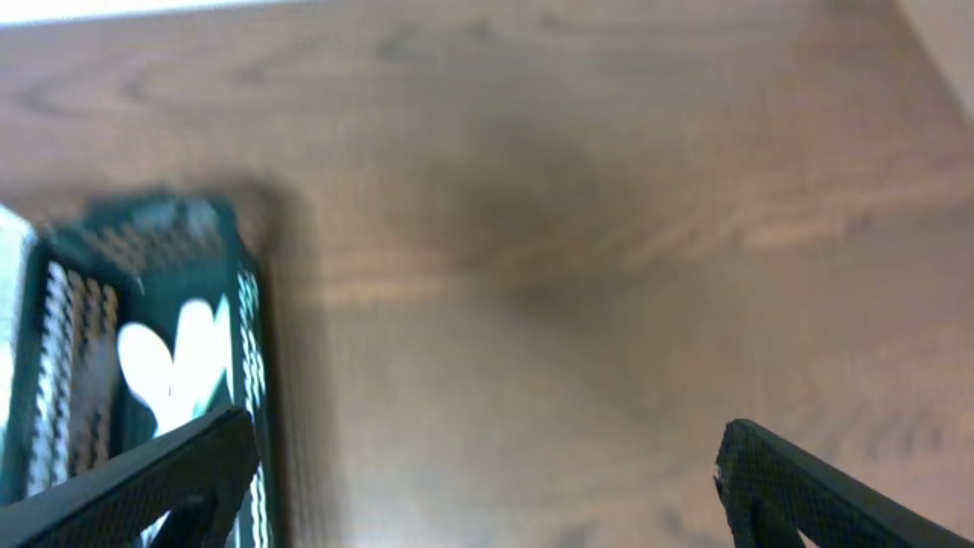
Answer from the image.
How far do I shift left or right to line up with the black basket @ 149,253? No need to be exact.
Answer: Left by 0.25 m
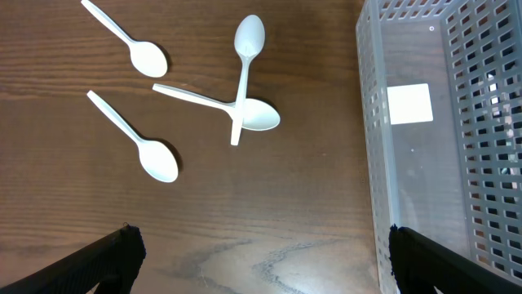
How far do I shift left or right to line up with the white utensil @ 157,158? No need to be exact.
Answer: Left by 0.13 m
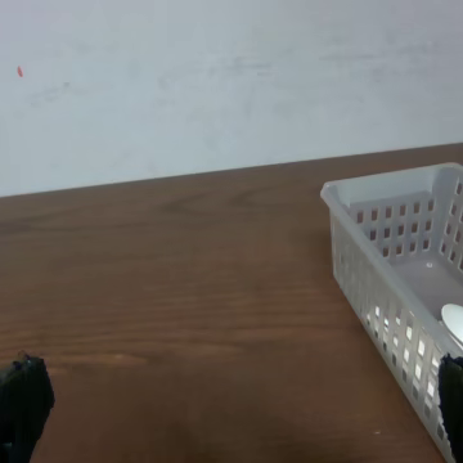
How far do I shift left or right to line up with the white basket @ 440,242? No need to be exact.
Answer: Right by 0.19 m
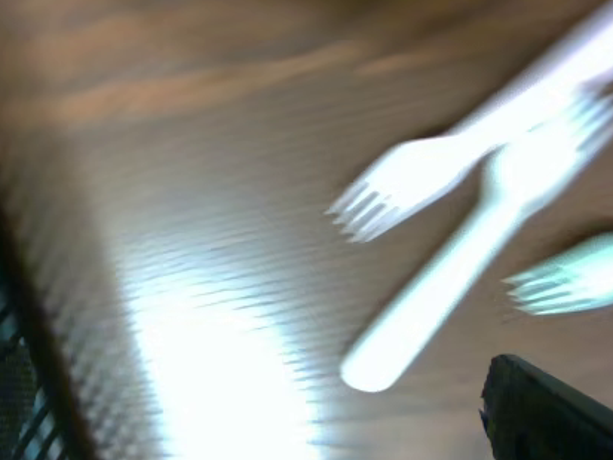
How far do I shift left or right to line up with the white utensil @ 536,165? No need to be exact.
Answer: Right by 0.12 m
